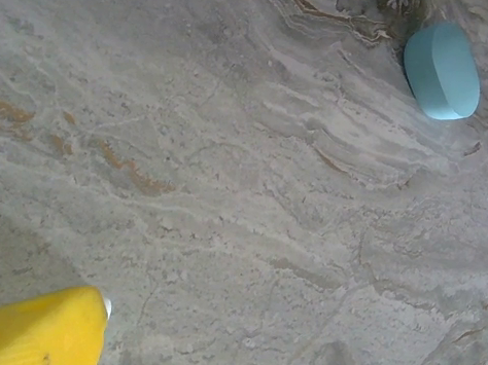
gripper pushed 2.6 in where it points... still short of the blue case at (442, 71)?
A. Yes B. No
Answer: A. Yes
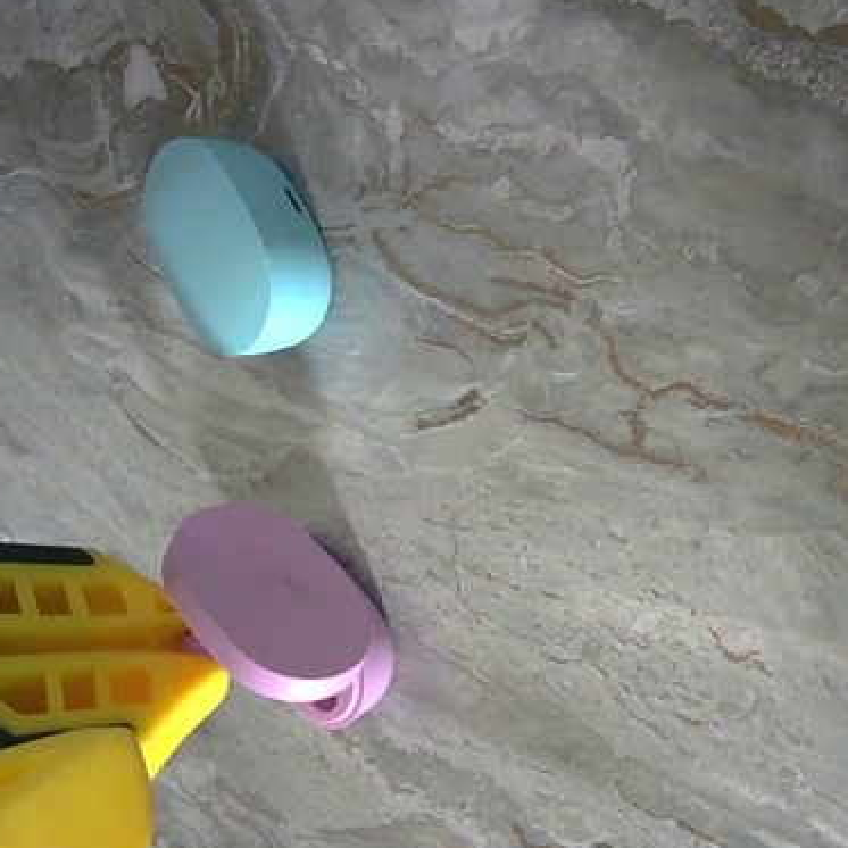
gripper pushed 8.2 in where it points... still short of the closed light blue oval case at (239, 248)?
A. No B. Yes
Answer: A. No
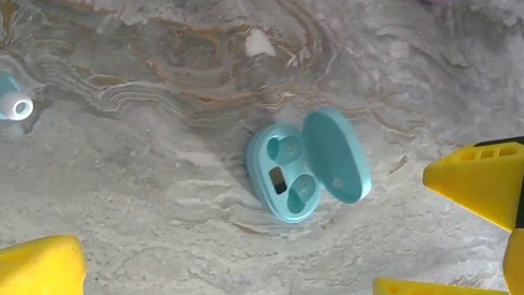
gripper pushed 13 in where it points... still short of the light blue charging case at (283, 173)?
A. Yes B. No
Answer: B. No
